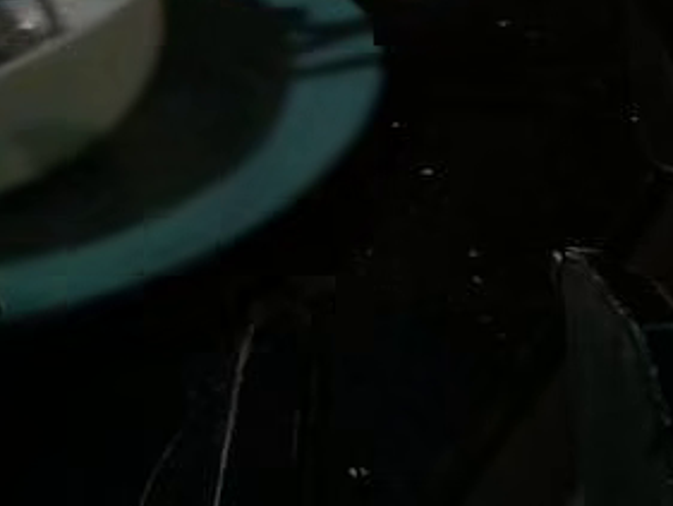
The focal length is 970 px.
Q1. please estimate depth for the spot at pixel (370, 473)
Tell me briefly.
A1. It's about 19.9 cm away.

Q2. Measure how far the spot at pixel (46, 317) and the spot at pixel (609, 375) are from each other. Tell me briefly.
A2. Looks like 17.9 cm.

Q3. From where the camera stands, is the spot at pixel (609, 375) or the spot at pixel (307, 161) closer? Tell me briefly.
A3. The spot at pixel (609, 375) is the nearer one.

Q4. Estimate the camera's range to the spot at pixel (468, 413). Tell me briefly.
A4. The depth is 20.7 cm.

